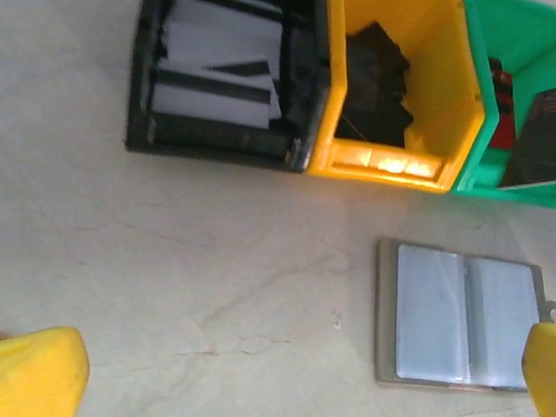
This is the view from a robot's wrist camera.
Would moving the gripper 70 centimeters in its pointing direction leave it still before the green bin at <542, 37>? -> nope
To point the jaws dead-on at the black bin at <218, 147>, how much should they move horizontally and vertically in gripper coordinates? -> left: 5.4 centimeters, down: 3.2 centimeters
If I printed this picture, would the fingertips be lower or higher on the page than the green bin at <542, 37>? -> lower
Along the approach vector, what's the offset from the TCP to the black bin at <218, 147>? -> approximately 19.9 centimeters
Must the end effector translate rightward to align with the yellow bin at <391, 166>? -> yep
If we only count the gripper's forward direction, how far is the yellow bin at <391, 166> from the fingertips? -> approximately 22.7 centimeters
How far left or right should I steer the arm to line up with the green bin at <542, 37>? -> right: 22.5 centimeters
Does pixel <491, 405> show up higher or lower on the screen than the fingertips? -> lower
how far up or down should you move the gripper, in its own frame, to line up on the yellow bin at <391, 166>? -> down: 5.7 centimeters
